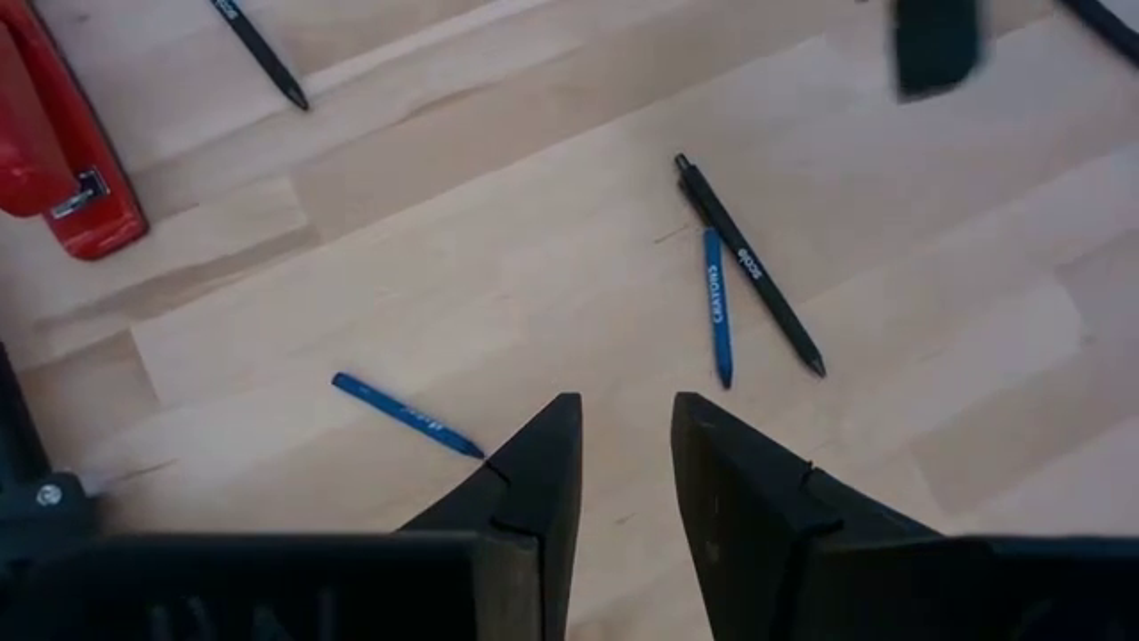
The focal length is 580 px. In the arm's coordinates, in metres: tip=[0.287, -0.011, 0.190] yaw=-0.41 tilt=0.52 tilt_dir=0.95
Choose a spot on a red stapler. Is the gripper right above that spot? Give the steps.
Red stapler: pixel (64, 186)
Spot straight below the gripper: (549, 421)
Gap right in the image ≈ -0.230 m
Gap up in the image ≈ 0.108 m
Image right, in the arm's axes = (cos(yaw), sin(yaw)) = (cos(-0.41), sin(-0.41)) = (0.917, -0.399)
Image up, in the arm's axes = (-sin(yaw), cos(yaw)) = (0.399, 0.917)
Move = gap right × image right + gap up × image up = -0.230 × (0.917, -0.399) + 0.108 × (0.399, 0.917) = (-0.168, 0.191) m
New position = tip + move = (0.287, -0.011) + (-0.168, 0.191) = (0.119, 0.180) m
Length of the move = √((-0.168)² + 0.191²) = 0.254 m
Lined up (within 0.02 m)? 0.254 ≥ 0.02, so no
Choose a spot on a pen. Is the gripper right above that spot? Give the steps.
Pen: pixel (694, 186)
Spot straight below the gripper: (549, 421)
Gap right in the image ≈ 0.080 m
Gap up in the image ≈ 0.130 m
Image right, in the arm's axes = (cos(yaw), sin(yaw)) = (cos(-0.41), sin(-0.41)) = (0.917, -0.399)
Image up, in the arm's axes = (-sin(yaw), cos(yaw)) = (0.399, 0.917)
Move = gap right × image right + gap up × image up = 0.080 × (0.917, -0.399) + 0.130 × (0.399, 0.917) = (0.125, 0.087) m
New position = tip + move = (0.287, -0.011) + (0.125, 0.087) = (0.412, 0.076) m
Length of the move = √(0.125² + 0.087²) = 0.152 m
Lined up (within 0.02 m)? 0.152 ≥ 0.02, so no
